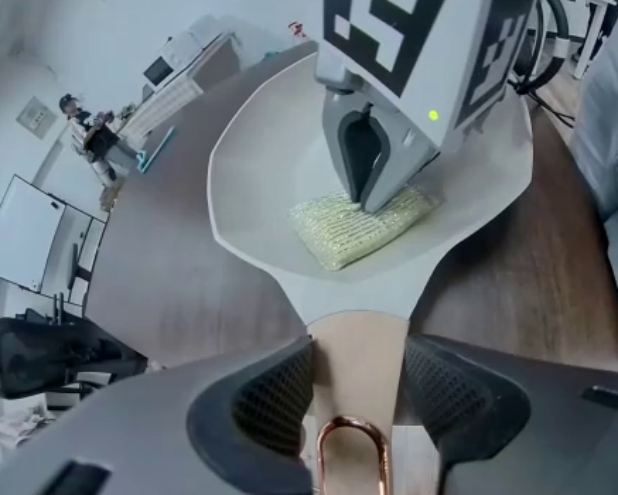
closest between the handle near x=357, y=354 and the spot at x=453, y=164: handle near x=357, y=354
the spot at x=330, y=96 range from camera (cm): 14
sensor-to-spot at x=420, y=195 distance (cm): 18
Euclidean distance the handle near x=357, y=354 to the spot at x=453, y=164 (cm): 20
viewer distance to the spot at x=309, y=225 (cm): 19
distance from the spot at x=294, y=85 to the spot at x=309, y=225 (cm): 22
Euclidean distance the spot at x=399, y=197 to the spot at x=424, y=229 (cm): 4
distance the spot at x=330, y=96 to the spot at x=420, y=195 (cm): 12
